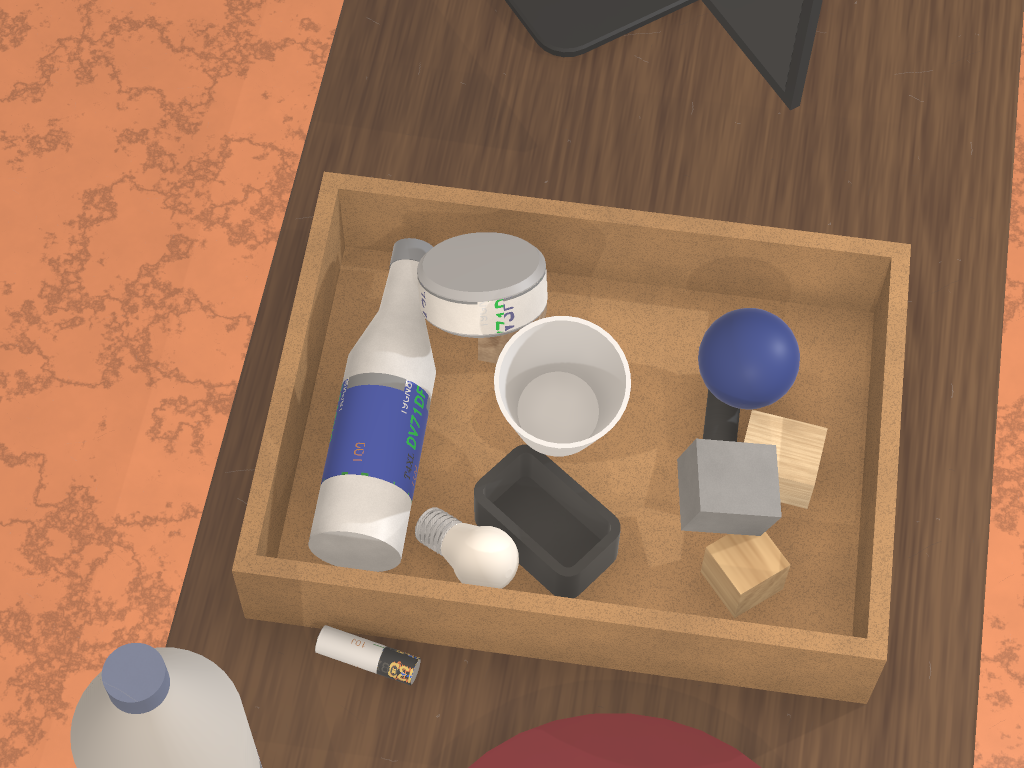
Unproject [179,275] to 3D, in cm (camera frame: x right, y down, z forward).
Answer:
(-39.5, -12.9, 241.0)

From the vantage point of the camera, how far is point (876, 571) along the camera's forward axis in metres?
1.24

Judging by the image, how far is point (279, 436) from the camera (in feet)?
4.22

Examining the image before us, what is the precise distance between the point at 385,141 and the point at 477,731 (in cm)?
45.8

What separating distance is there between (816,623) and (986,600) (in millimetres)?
969

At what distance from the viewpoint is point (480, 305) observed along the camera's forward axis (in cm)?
130.2

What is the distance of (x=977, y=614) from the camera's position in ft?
4.30

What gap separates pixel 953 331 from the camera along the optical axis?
1.41 metres

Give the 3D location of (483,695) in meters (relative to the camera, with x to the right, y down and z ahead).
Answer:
(-0.018, 0.197, 1.282)

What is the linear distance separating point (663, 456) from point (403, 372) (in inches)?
7.28

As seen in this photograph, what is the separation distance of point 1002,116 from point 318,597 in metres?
0.64

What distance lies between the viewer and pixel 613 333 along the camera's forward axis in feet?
4.62

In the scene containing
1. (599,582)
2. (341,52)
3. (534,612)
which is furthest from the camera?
(341,52)

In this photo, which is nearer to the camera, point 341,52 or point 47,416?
point 341,52

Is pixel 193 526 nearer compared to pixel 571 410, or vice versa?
pixel 571 410

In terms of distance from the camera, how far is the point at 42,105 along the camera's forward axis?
2530mm

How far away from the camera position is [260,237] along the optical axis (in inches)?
95.93
